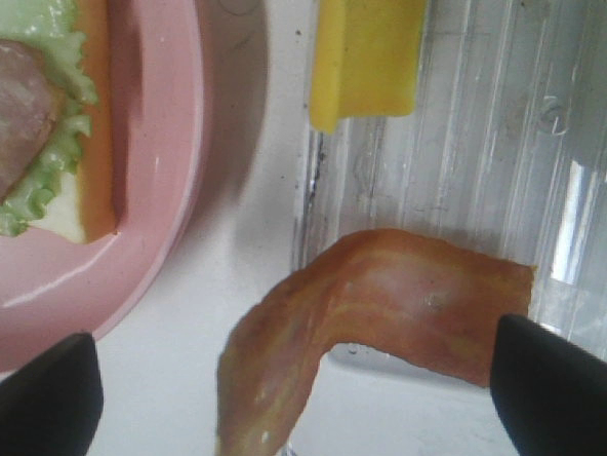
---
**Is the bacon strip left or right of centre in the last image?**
right

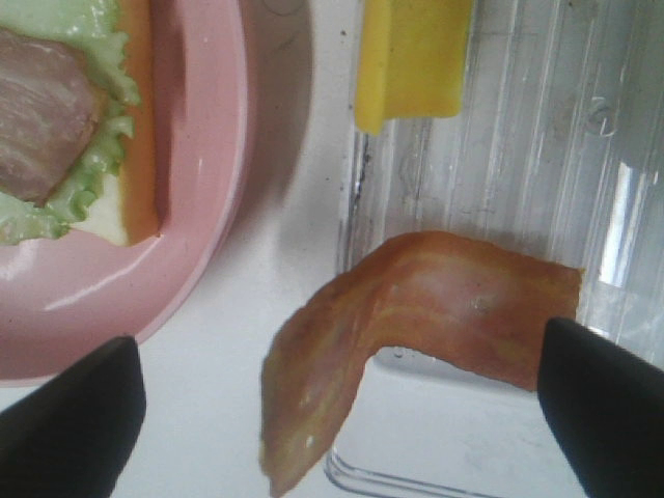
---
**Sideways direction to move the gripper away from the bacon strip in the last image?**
left

